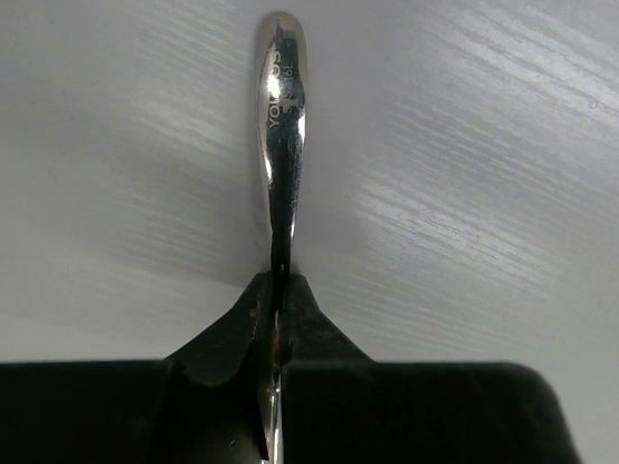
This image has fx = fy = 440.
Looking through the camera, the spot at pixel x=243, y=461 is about 3 in away.
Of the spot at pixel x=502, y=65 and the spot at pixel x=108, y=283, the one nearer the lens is the spot at pixel x=502, y=65.
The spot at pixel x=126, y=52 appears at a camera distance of 4 in.
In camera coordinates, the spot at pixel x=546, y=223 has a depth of 5 in.
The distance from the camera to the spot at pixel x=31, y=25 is 4 in.
